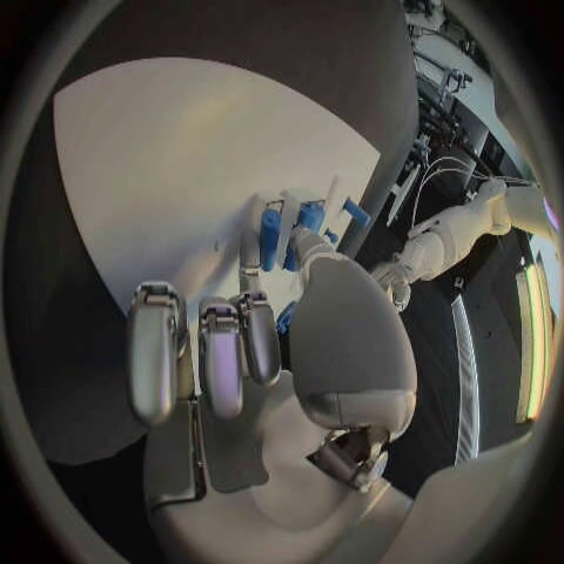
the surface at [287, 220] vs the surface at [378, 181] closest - The surface at [287, 220]
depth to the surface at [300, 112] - 10 cm
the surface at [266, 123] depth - 9 cm
